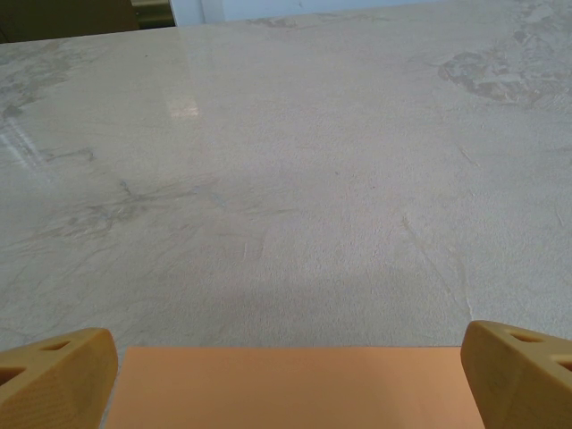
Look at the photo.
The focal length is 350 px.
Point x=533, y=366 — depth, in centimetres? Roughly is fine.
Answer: About 7 cm
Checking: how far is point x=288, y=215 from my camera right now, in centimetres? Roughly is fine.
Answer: About 21 cm
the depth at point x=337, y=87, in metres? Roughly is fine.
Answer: About 0.29 m
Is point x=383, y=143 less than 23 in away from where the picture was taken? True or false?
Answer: True
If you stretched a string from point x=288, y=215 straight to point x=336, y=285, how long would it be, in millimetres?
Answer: About 52 mm
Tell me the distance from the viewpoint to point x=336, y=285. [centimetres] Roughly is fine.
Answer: About 18 cm
